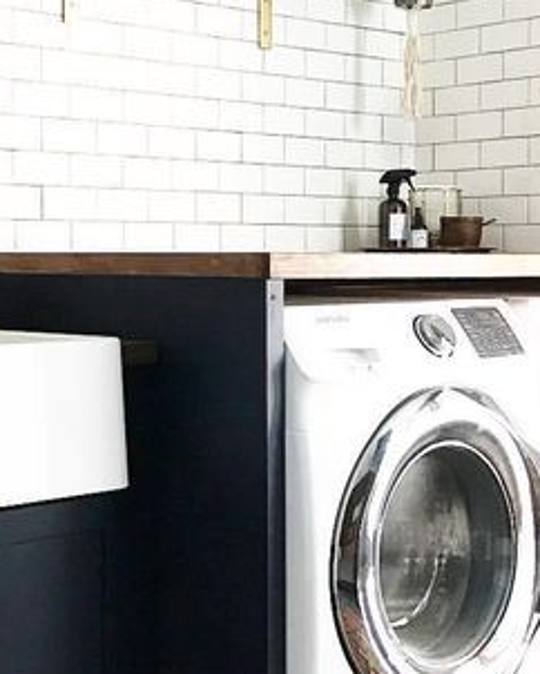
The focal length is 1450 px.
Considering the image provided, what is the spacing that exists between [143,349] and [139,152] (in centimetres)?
108

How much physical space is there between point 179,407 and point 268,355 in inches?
10.7

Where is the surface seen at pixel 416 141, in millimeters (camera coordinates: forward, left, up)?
(4431, -441, 593)

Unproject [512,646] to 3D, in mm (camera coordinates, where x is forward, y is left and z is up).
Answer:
(2929, -472, -605)

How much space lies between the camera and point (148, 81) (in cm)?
372

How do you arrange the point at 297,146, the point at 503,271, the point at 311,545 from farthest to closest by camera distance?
the point at 297,146 > the point at 503,271 > the point at 311,545

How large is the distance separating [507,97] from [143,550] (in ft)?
6.50

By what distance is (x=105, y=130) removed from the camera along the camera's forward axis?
11.9 feet

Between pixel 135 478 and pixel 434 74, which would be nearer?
pixel 135 478

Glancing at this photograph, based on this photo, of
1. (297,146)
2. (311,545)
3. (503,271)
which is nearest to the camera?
(311,545)

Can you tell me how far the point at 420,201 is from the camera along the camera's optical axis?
4.25 metres

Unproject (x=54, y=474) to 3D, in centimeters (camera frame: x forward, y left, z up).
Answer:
(260, 39, -25)

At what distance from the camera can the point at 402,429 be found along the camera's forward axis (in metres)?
2.68

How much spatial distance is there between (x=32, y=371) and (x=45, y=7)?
1282 millimetres

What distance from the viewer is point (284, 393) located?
259 centimetres

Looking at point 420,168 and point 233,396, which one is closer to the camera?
point 233,396

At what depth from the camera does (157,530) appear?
2.82 meters

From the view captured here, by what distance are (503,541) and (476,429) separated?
0.24m

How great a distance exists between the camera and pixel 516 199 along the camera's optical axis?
13.7 ft

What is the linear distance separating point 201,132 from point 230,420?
1.41m

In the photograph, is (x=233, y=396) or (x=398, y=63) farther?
(x=398, y=63)

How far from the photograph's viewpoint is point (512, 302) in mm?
3144

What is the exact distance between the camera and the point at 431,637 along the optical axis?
2884mm
